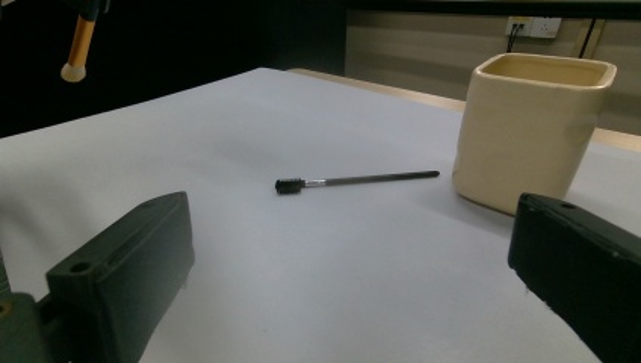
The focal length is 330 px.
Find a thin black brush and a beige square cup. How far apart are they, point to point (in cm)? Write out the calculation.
Thin black brush: pixel (356, 180), depth ≈ 32.3 cm
Beige square cup: pixel (534, 127), depth ≈ 22.2 cm
Offset in the image plane ≈ 11.6 cm
Depth offset = 32.3 - 22.2 = 10.1 cm
Total distance = sqrt(offset in the image plane^2 + depth offset^2) = sqrt(11.6^2 + 10.1^2) = 15.4 cm
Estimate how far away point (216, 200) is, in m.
0.312
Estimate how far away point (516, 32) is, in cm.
123.7
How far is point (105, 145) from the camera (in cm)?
42.8
